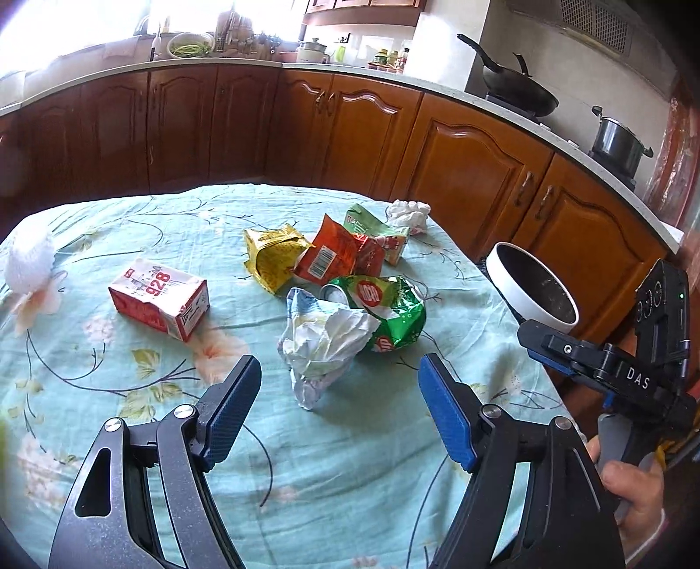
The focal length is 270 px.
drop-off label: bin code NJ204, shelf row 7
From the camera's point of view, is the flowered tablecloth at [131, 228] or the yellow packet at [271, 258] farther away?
The flowered tablecloth.
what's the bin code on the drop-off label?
The bin code is NJ204.
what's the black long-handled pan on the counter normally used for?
It's normally used for frying or stir-frying food on a stove.
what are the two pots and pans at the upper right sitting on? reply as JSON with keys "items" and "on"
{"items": ["black wok-style pan", "lidded pot"], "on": "stove burners on the kitchen counter"}
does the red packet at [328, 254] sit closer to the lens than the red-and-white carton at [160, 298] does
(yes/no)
No.
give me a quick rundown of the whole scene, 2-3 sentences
A kitchen with brown wooden cabinets curves around a table covered in a light blue floral cloth. Crumpled wrappers and a small box are scattered on the cloth, with a white-rimmed bin off to the right. Black gripper jaws with blue pads reach in from the bottom, and a hand holds a second gripper device at the right.
